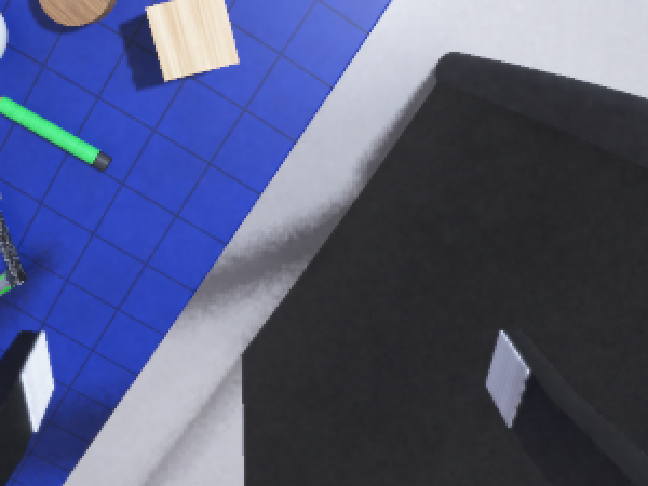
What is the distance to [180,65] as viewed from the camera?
1.181 ft

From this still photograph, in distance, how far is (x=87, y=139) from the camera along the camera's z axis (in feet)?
1.356

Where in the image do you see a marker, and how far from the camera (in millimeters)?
(50, 132), 396 millimeters

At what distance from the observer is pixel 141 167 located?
42.7 cm

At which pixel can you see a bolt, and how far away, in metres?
[3,234], 0.415 metres

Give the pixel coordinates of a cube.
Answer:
[193, 35]

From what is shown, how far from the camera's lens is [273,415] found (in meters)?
1.087

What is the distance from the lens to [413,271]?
3.092 feet

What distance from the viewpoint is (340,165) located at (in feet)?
4.270
